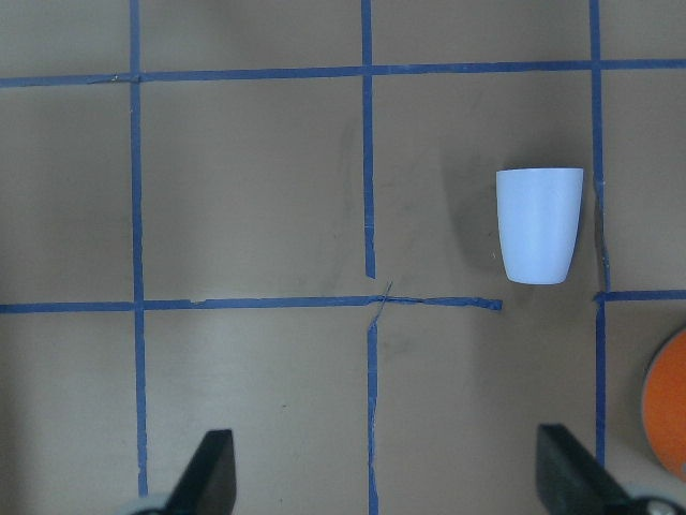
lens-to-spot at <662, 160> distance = 51.3 cm.
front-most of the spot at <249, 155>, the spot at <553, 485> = The spot at <553, 485>.
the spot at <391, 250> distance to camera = 51.9 cm.
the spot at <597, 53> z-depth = 51.1 cm.
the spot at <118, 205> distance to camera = 52.2 cm.
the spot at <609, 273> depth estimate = 51.6 cm.
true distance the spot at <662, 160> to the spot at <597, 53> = 13.0 cm.
